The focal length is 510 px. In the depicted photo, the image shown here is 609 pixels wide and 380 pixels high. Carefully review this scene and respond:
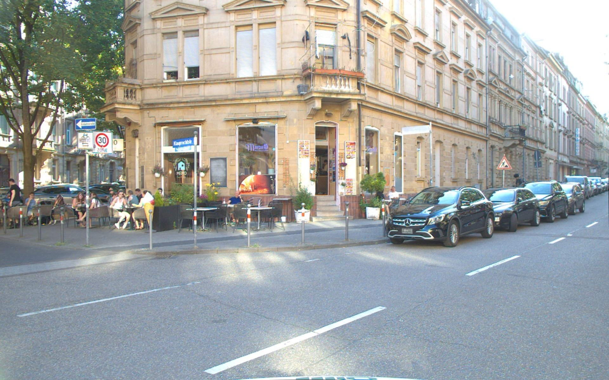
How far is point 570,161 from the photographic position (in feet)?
256

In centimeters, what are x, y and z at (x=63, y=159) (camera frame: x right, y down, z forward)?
(-2443, -264, 5093)

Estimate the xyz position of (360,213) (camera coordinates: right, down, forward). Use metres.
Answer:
(2.10, 1.03, 21.08)

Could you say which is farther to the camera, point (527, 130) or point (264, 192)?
point (527, 130)

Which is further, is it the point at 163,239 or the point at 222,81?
the point at 222,81

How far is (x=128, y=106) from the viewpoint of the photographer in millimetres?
21977

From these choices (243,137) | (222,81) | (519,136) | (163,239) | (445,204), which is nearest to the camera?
(445,204)

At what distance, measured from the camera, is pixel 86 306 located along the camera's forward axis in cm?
683

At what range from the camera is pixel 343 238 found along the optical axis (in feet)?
48.0

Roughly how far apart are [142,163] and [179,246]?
992cm

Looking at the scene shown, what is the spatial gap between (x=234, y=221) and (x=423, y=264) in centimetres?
1078

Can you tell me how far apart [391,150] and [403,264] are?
14494mm

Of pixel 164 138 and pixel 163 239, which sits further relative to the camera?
pixel 164 138

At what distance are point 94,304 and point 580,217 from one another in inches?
859

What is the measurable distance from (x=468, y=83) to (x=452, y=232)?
933 inches

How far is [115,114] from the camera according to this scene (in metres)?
23.2

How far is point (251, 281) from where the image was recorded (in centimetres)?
867

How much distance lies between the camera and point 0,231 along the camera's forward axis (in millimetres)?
18947

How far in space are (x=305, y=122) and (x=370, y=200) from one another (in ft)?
13.1

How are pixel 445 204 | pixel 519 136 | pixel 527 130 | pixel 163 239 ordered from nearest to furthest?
pixel 445 204 → pixel 163 239 → pixel 519 136 → pixel 527 130

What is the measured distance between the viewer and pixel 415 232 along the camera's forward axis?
42.7ft

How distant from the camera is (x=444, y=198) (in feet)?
53.2

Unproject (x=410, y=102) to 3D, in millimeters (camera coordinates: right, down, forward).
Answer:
(5108, -4099, 25972)
